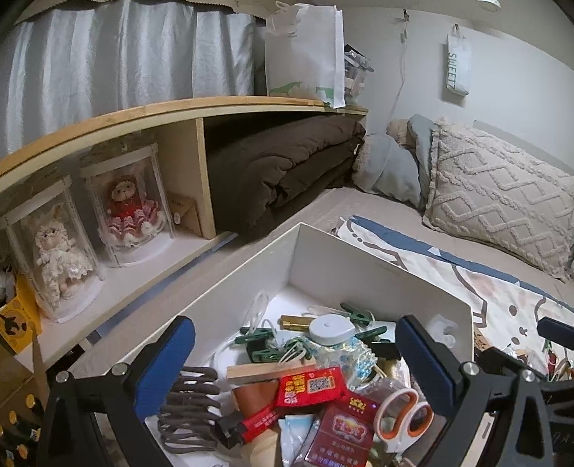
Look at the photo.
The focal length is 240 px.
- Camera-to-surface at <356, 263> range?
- roughly 29.8 cm
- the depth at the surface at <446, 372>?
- roughly 5.7 cm
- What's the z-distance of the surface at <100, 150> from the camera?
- roughly 30.8 cm
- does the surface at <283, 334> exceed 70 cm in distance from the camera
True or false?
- false
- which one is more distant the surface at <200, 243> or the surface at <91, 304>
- the surface at <200, 243>
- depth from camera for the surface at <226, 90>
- roughly 71.2 cm
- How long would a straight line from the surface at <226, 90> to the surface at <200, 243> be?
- roughly 57.6 cm
